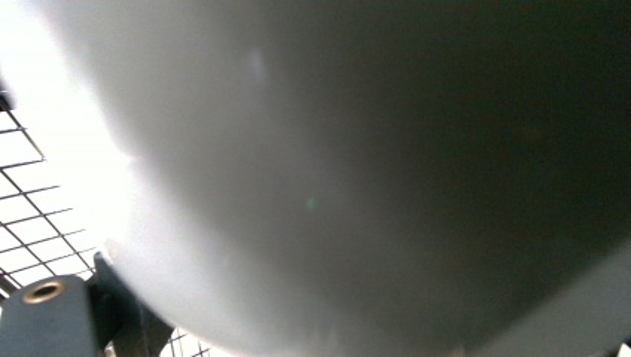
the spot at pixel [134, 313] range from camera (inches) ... 2.8
